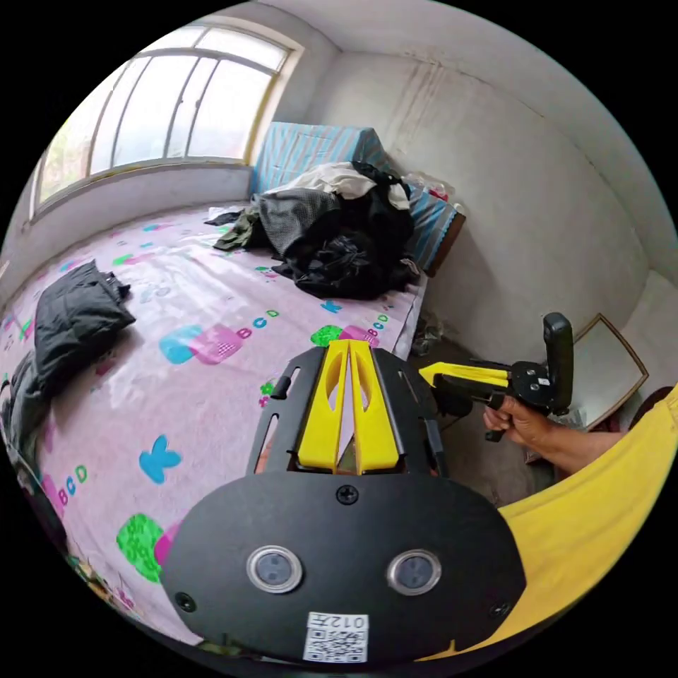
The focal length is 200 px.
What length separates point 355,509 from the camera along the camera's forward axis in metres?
0.04

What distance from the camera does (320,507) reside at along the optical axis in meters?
0.04

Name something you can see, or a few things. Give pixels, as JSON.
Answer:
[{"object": "smaller folded dark jacket", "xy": [78, 317]}, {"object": "finely speckled dark garment", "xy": [296, 218]}]
